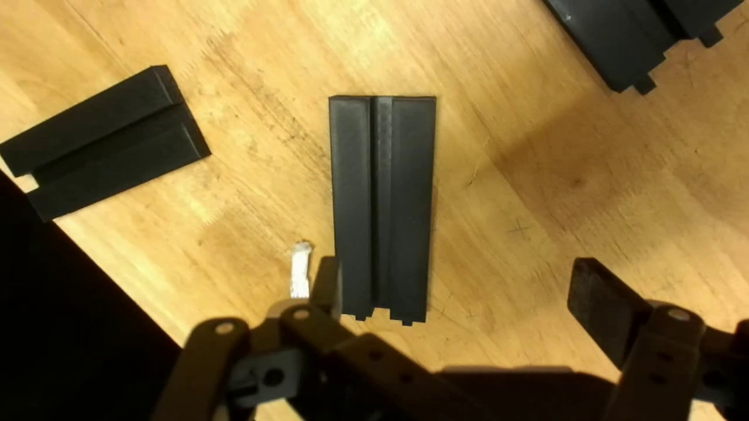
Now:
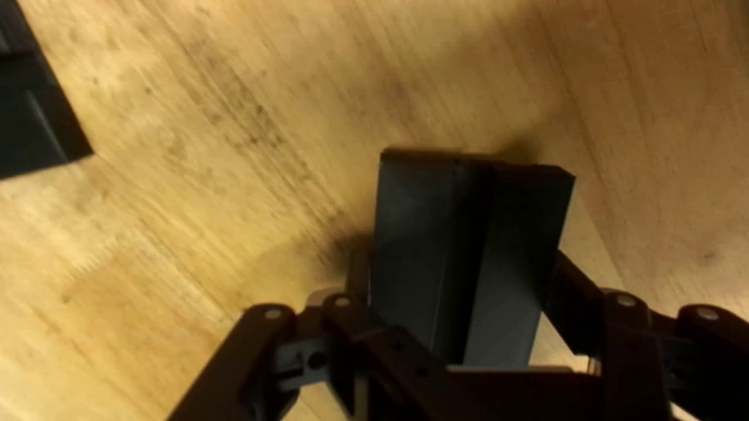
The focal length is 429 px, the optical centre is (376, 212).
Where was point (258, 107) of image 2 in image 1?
[293, 118]
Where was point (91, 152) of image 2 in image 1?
[210, 153]
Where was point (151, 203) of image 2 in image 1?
[242, 179]
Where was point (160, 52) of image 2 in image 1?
[241, 95]
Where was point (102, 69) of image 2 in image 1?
[213, 107]
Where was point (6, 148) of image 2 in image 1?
[171, 154]
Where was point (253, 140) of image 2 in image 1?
[291, 137]
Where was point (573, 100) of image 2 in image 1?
[465, 93]
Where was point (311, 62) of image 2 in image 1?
[317, 90]
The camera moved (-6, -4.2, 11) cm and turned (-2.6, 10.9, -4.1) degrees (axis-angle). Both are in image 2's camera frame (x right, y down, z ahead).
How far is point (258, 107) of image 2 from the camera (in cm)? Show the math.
Match in image 1: (293, 118)
Lens distortion: small
With the camera's turn undone = (293, 118) rotated by (2.6, -10.9, 4.1) degrees = (211, 82)
Disparity in x = 211 - 258 = -47 px
Pixels from centre = 211 - 376 = -165 px
Depth = (focal length · move right - pixels from centre · move ahead) / disparity = (429 · (-6) - (-165) · 11) / (-47) = (-2574 - (-1815)) / (-47) = -759 / (-47) = 16.1 cm
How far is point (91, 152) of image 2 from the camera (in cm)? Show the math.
Match in image 1: (210, 153)
Lens distortion: small
With the camera's turn undone = (210, 153) rotated by (2.6, -10.9, 4.1) degrees = (112, 110)
Disparity in y = 110 - 152 = -42 px
Pixels from centre = 110 - 212 = -102 px
Depth = (focal length · move down - pixels from centre · move ahead) / disparity = (429 · (-4.2) - (-102) · 11) / (-42) = (-1801.8 - (-1122)) / (-42) = -679.8 / (-42) = 16.2 cm
